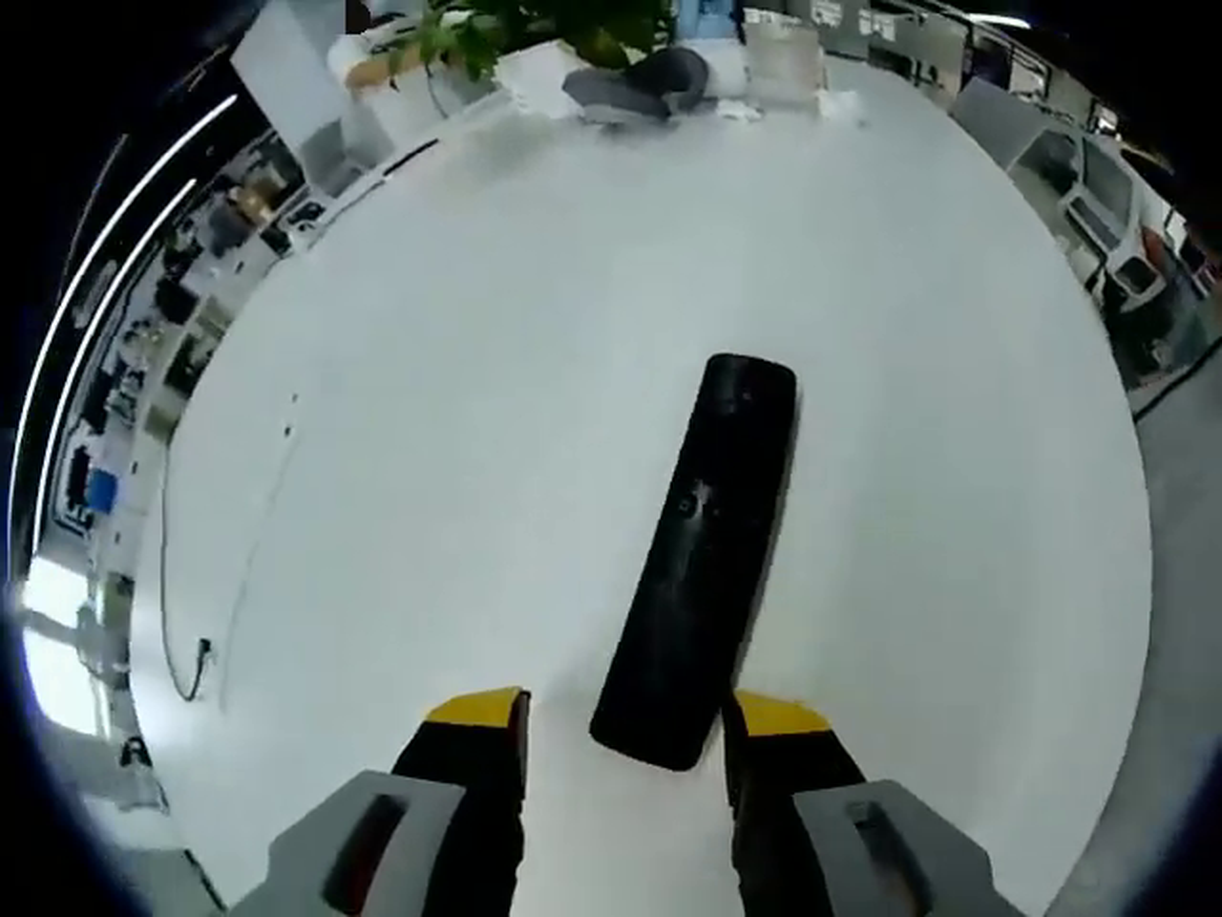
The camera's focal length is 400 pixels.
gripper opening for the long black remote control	0.038 m.
